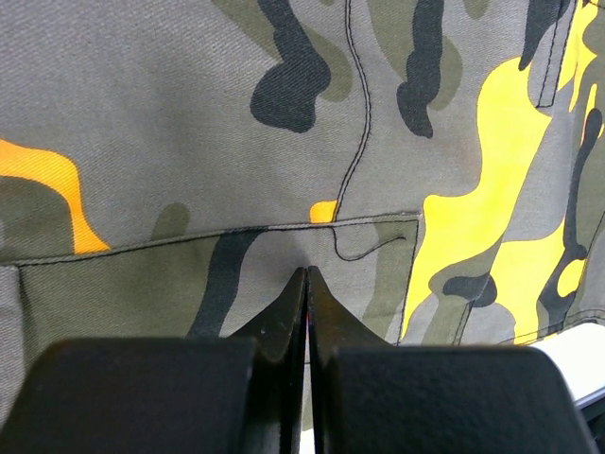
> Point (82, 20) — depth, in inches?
3.7 inches
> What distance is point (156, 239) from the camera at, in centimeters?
12.7 centimeters
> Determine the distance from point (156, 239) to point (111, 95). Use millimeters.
48 millimeters
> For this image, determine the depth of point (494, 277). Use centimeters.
21.2 centimeters
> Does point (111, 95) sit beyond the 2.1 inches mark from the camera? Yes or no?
yes
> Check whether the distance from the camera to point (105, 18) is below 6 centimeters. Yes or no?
no
